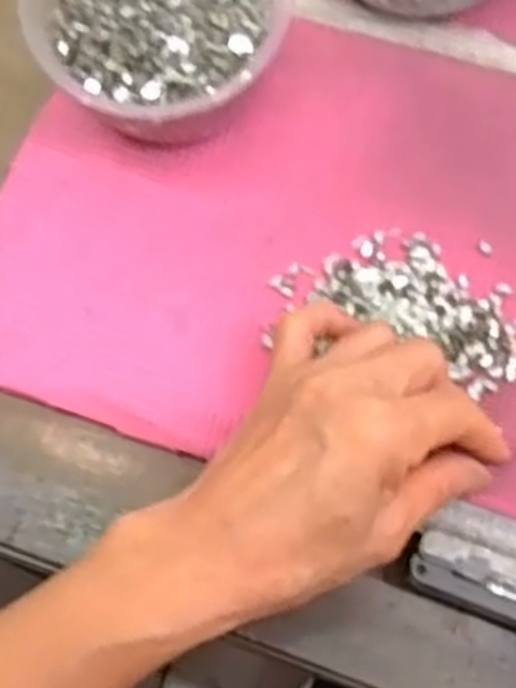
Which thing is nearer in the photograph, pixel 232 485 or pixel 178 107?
pixel 232 485

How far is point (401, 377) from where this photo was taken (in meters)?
0.34

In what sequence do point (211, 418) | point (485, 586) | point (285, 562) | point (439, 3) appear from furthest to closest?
1. point (439, 3)
2. point (211, 418)
3. point (485, 586)
4. point (285, 562)

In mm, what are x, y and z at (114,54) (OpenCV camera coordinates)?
(-60, -122, 405)

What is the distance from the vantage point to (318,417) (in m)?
0.32

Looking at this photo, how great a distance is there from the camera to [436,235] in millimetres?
415

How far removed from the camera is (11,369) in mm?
405

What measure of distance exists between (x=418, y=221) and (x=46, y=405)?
7.06 inches

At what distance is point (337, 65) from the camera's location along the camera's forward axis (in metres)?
0.45

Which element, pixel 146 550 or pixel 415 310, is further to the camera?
pixel 415 310

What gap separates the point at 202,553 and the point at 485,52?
0.28m

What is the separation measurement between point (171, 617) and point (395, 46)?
28.8 cm

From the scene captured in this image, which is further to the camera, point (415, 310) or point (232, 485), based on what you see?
point (415, 310)

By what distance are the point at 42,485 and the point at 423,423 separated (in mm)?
169

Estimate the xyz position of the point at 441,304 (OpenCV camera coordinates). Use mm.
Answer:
(78, -17, 398)

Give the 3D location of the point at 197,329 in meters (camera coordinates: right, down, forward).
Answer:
(-0.025, -0.006, 0.406)

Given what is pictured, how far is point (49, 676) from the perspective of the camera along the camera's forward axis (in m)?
0.31

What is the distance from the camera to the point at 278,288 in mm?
410

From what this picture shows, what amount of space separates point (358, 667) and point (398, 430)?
0.11 m

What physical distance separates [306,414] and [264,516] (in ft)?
0.12

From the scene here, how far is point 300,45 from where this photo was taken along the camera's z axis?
451 millimetres

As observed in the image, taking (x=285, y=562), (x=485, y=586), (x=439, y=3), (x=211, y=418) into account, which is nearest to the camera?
(x=285, y=562)

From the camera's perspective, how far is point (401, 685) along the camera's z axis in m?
0.36
